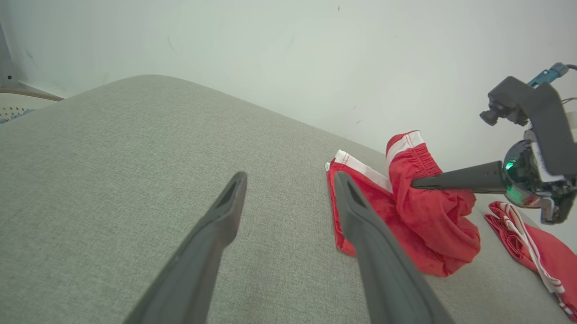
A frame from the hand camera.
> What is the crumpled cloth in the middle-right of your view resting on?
It is resting on a grey surface.
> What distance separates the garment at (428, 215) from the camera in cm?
approx. 21.4 cm
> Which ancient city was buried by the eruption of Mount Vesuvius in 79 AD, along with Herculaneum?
Pompeii
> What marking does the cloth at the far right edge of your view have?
White stripes
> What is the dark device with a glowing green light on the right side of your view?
It is another robot gripper.
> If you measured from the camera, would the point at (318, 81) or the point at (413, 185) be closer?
the point at (413, 185)
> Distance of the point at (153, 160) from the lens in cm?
approx. 24.0 cm
